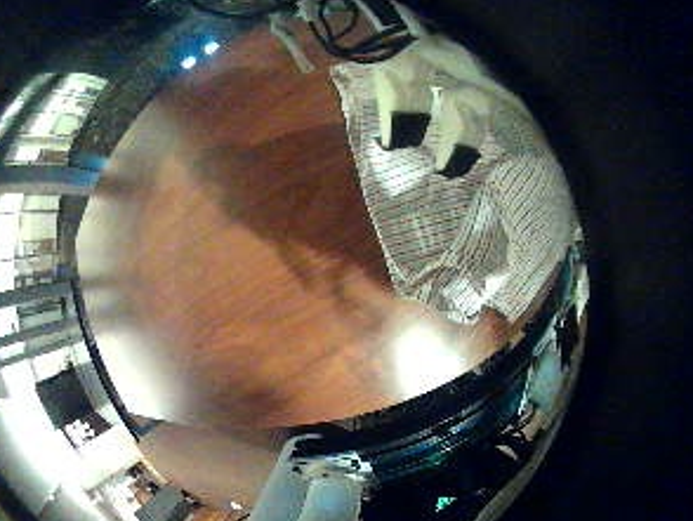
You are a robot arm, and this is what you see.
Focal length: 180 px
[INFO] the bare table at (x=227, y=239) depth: 13.6 centimeters
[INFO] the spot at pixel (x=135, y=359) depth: 11.8 centimeters
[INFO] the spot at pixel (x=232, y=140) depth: 14.1 centimeters
